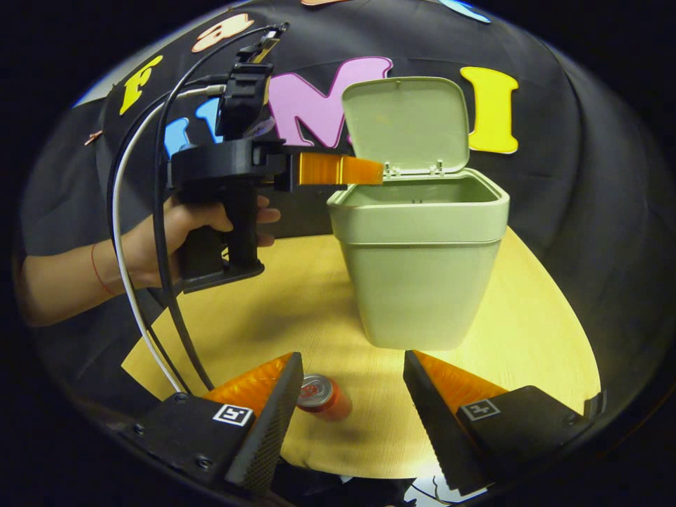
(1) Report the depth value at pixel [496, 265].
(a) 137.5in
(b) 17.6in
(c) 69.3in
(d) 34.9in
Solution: b
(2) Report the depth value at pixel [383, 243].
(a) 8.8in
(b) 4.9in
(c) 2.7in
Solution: a
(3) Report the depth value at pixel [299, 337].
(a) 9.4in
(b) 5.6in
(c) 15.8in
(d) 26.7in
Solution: c
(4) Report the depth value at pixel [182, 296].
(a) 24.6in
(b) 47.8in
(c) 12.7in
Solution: a
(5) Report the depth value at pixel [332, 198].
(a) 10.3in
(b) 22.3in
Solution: a
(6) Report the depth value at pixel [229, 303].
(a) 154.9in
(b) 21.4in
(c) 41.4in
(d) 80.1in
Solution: b
